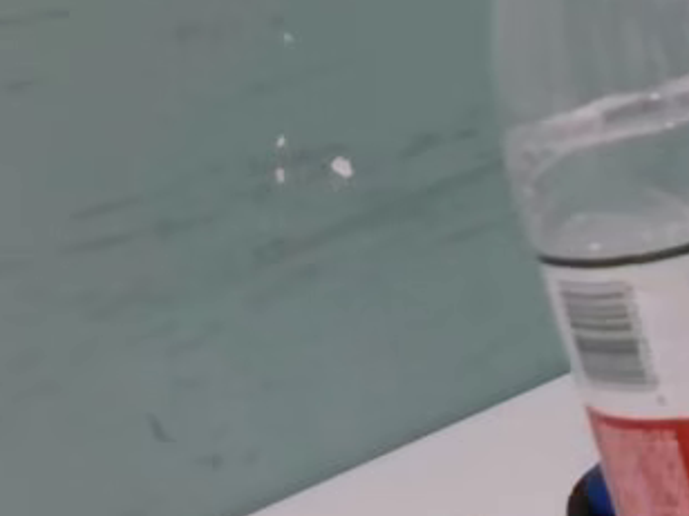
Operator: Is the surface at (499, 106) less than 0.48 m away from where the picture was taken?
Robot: Yes.
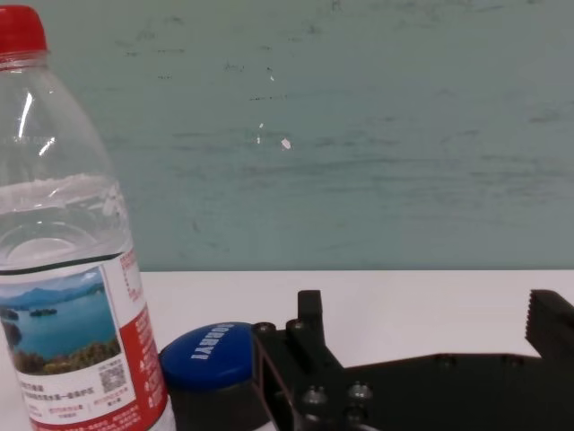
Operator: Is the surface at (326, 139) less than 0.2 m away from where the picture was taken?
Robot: No.
